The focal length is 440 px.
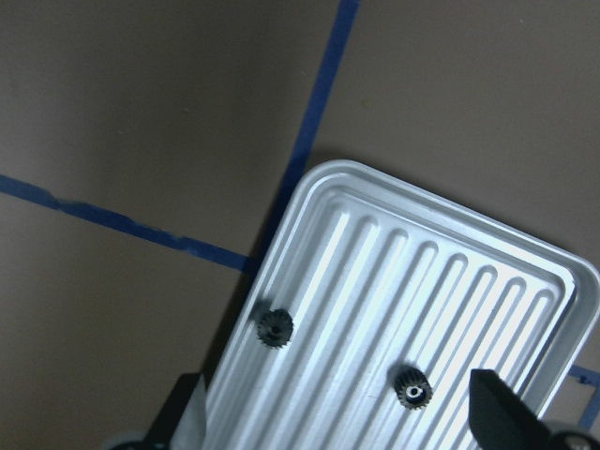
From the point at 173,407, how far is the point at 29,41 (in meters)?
0.227

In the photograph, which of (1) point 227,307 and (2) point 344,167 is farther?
(1) point 227,307

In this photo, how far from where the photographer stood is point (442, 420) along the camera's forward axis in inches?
11.12

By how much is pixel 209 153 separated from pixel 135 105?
0.049m

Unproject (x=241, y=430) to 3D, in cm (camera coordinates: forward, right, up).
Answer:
(28.1, -3.9, -13.3)

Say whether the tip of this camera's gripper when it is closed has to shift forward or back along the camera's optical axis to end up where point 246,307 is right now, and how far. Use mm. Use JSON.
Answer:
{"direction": "forward", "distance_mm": 96}

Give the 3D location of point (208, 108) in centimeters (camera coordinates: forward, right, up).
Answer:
(25.0, -5.3, 6.7)

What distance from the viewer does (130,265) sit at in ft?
0.870

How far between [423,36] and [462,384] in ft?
0.702

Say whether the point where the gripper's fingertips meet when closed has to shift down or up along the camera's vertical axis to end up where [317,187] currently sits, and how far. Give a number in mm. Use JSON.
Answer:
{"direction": "up", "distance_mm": 80}

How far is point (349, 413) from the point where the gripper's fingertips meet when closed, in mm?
138

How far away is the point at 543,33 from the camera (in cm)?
24.5

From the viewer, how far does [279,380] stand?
276 mm

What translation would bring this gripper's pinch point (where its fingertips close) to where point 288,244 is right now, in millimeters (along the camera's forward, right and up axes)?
(101, -20, 46)

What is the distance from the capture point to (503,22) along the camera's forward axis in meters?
0.244

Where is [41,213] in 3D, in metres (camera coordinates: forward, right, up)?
(0.259, -0.155, 0.007)

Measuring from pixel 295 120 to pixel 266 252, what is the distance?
0.263ft

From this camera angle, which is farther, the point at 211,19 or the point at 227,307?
the point at 227,307

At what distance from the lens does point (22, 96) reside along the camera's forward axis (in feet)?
0.810

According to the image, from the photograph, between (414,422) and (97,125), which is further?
(414,422)

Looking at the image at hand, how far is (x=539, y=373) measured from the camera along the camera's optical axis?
0.912 ft

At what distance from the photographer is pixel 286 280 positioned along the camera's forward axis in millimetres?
266

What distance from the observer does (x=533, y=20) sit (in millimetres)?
244

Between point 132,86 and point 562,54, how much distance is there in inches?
9.67

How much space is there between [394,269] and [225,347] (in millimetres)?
113
